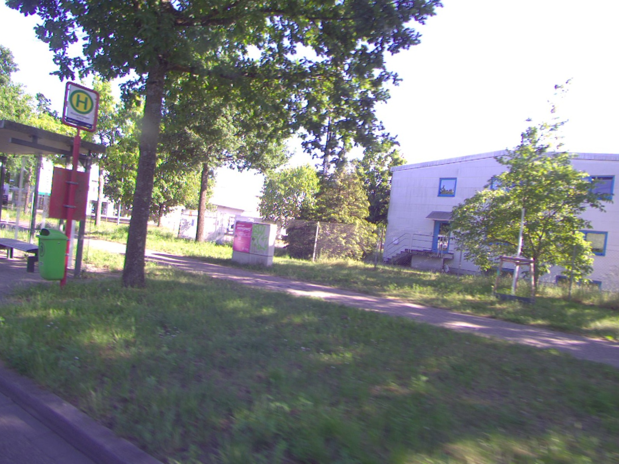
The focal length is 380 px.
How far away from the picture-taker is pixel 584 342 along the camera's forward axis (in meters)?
6.77

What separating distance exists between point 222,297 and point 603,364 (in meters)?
5.85

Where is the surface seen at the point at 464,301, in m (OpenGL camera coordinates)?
(3.89, -1.66, -9.49)

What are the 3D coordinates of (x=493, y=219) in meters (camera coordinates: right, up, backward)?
(7.23, 0.48, -15.00)

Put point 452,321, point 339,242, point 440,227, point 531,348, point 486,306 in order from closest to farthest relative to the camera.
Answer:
point 531,348
point 452,321
point 486,306
point 339,242
point 440,227

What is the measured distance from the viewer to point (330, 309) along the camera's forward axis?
6.64m

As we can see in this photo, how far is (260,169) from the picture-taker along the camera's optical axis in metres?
15.6

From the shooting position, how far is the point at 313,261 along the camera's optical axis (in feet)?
56.0

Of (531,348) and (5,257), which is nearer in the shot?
(531,348)

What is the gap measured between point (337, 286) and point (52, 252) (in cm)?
637

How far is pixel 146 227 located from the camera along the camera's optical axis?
21.7ft

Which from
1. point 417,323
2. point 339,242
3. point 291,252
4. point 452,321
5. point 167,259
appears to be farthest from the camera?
point 291,252

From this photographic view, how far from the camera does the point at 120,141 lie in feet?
69.1

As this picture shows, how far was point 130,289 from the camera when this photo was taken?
249 inches

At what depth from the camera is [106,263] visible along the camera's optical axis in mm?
8986

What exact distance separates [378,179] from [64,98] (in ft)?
89.3

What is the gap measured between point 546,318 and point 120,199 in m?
34.5

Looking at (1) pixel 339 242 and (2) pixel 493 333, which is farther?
(1) pixel 339 242

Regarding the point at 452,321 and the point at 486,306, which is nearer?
the point at 452,321

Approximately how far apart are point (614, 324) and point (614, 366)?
4.21m

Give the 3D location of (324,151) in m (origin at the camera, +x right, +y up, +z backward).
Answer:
(0.25, 1.36, -6.73)

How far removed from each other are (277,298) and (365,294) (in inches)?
117

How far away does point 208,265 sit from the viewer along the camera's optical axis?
11903 mm
